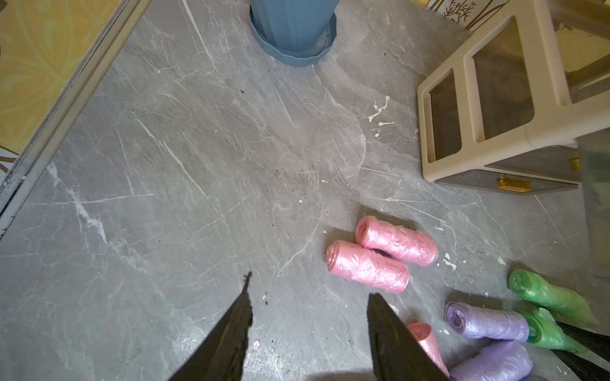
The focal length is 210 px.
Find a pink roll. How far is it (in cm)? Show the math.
Position in the image: (352, 262)
Edge pixels: (326, 253), (408, 280)
Span in pixels = √((408 - 326)² + (280 - 253)²) = 86 px
True span ≈ 10.4 cm
Distance = focal length · true span / span in pixels = 210 · 10.4 / 86 = 25.4 cm
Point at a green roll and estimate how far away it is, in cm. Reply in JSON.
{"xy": [532, 289], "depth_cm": 30.3}
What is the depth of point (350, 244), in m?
0.260
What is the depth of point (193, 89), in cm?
28.1
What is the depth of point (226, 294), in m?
0.243
